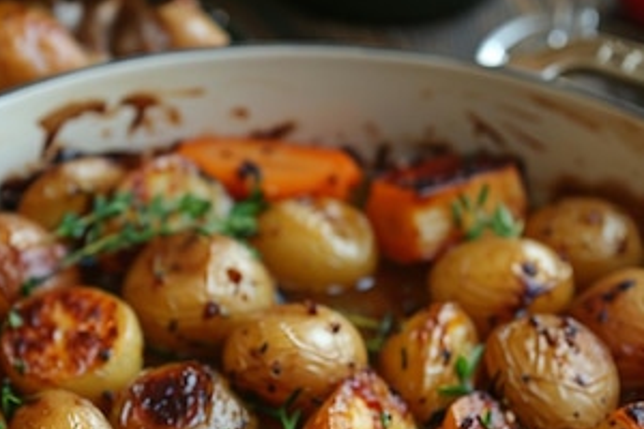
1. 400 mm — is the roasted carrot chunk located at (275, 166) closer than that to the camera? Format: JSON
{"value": false}
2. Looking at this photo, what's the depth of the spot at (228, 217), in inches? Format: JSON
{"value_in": 37.4}
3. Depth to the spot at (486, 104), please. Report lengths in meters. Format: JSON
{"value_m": 0.978}
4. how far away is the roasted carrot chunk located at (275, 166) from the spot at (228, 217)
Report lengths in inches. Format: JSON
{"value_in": 1.5}
